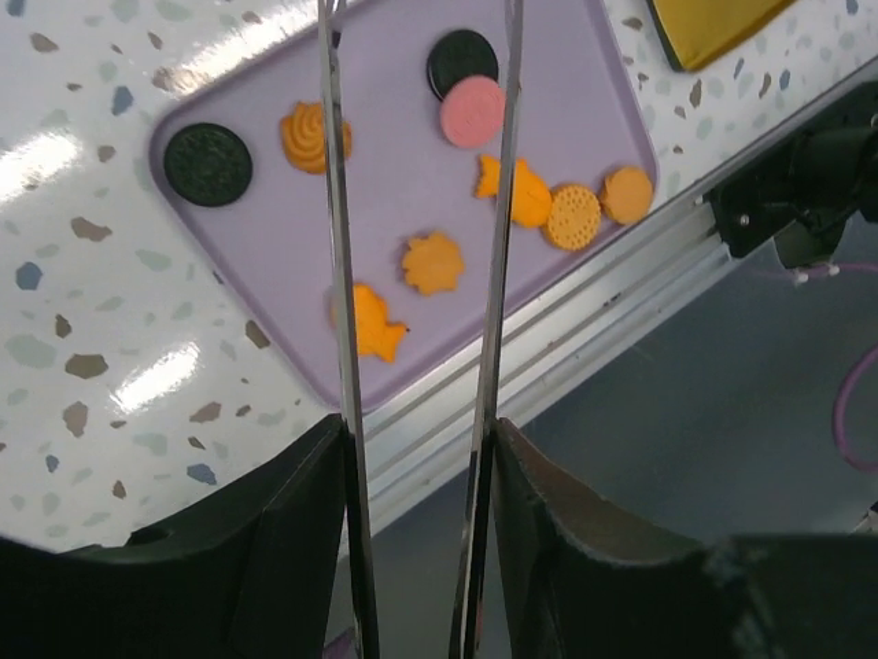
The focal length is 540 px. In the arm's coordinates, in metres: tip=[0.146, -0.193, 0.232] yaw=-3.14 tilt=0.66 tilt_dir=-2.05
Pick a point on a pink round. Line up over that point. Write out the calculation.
Pink round: pixel (472, 111)
Going straight down, the gripper lands at: (315, 285)
Error right in the picture ≈ 0.101 m
Error up in the picture ≈ 0.109 m
Picture right, in the arm's axes = (cos(yaw), sin(yaw)) = (cos(-3.14), sin(-3.14)) = (-1.000, -0.002)
Picture up, in the arm's axes = (-sin(yaw), cos(yaw)) = (0.002, -1.000)
Move = error right × picture right + error up × picture up = 0.101 × (-1.000, -0.002) + 0.109 × (0.002, -1.000) = (-0.101, -0.109) m
Target = tip + move = (0.146, -0.193) + (-0.101, -0.109) = (0.045, -0.302) m
Length of the move = √((-0.101)² + (-0.109)²) = 0.149 m
Lined up to begin with (within 0.02 m)? 0.149 ≥ 0.02, so no
